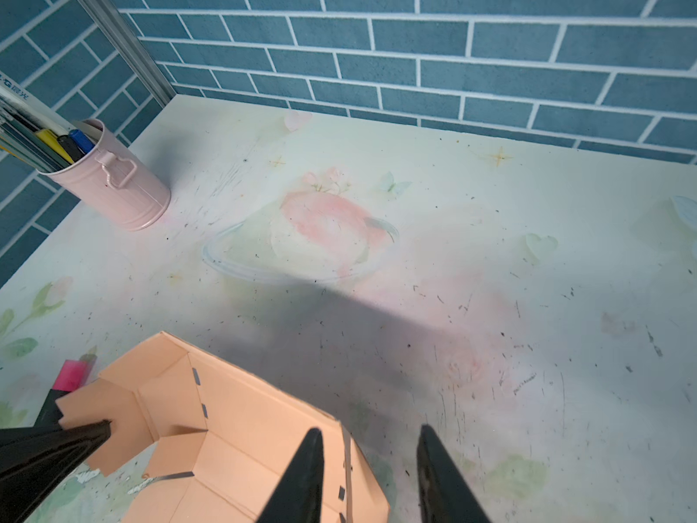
The camera sees point 611,62 at a depth of 312 mm.
The camera sees point 134,228 at a depth of 486 mm.
The camera sees point 57,288 at a depth of 466 mm.
The camera sees point 124,439 at a depth of 243 mm.
The camera sees point 530,423 at a depth of 255 mm.
The camera sees point 624,285 at a depth of 293 mm.
